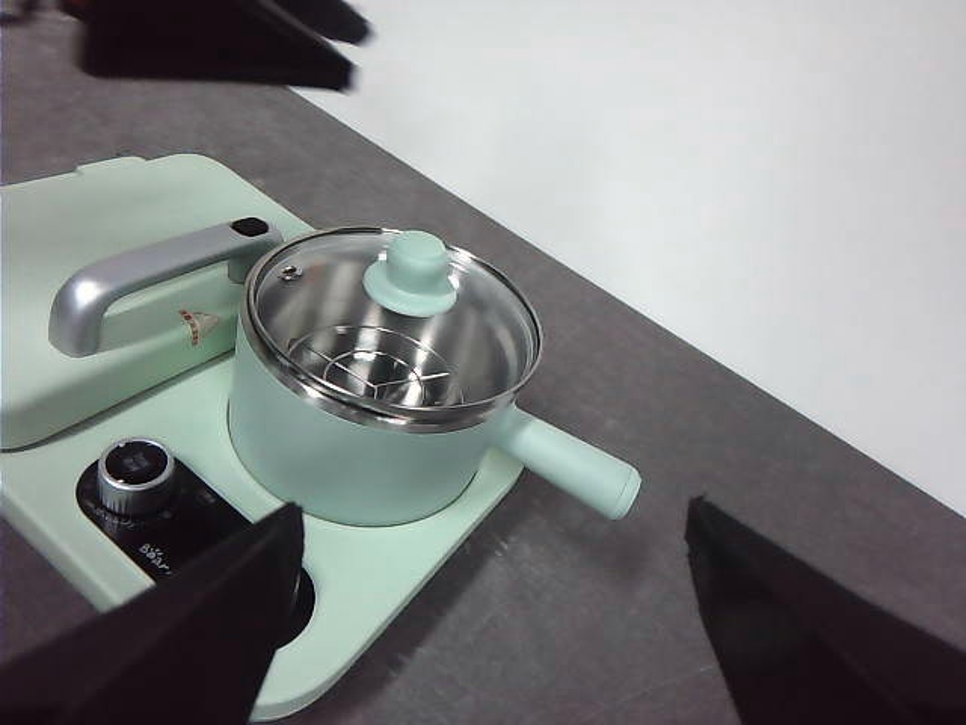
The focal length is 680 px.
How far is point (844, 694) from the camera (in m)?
0.076
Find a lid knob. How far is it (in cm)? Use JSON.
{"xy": [408, 283], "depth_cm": 34.2}
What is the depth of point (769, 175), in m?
0.639
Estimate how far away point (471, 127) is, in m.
0.765
